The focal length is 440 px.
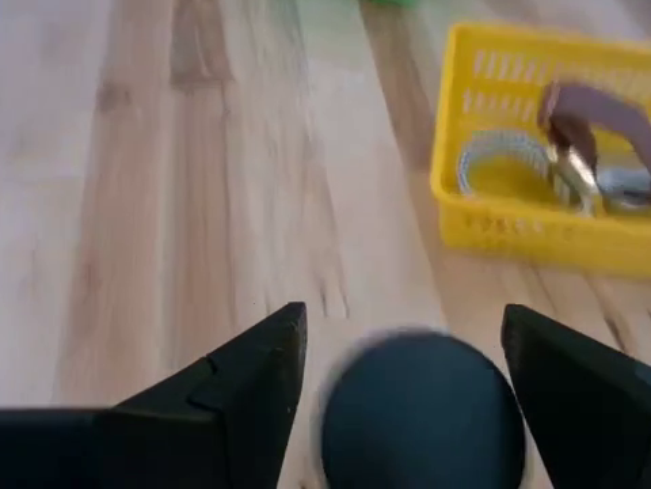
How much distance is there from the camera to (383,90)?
27.9 centimetres

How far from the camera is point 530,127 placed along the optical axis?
0.253m

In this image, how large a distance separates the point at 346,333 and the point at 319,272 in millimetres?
34

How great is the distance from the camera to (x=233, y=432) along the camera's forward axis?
0.064m

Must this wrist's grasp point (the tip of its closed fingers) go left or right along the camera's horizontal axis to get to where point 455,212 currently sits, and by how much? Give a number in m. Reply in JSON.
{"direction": "right", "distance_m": 0.034}

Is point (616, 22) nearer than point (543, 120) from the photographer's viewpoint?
No

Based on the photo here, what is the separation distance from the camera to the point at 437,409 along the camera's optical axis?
0.293 feet

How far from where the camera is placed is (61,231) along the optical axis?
0.783 feet

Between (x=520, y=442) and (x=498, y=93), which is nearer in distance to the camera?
(x=520, y=442)

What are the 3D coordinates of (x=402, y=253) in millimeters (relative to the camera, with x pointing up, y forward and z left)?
(-5, 224, -39)

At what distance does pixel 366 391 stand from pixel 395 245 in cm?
13.9

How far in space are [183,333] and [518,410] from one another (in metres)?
0.159

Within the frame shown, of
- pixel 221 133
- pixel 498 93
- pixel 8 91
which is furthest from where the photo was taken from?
pixel 8 91

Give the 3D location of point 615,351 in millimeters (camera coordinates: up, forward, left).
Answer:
(-19, 75, -52)

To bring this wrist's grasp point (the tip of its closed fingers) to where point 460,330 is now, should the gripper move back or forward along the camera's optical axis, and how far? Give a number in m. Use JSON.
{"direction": "forward", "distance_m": 0.095}

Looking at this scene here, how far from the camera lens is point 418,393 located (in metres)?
0.092

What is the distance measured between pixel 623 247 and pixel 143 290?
221 mm

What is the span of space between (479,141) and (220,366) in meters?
0.198

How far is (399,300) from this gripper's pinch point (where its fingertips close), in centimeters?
10.5

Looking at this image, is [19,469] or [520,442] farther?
[520,442]

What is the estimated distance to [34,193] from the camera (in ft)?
0.823

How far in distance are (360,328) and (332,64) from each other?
179 mm

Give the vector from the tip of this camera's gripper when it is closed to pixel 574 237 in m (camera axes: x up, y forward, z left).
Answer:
(0.022, 0.071, -0.085)

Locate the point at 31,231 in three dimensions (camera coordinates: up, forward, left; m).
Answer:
(0.007, 0.239, 0.150)

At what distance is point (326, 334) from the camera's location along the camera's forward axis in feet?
0.674

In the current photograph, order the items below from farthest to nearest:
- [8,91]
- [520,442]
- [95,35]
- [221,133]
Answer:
[95,35]
[8,91]
[221,133]
[520,442]

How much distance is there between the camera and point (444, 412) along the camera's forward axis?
89 millimetres
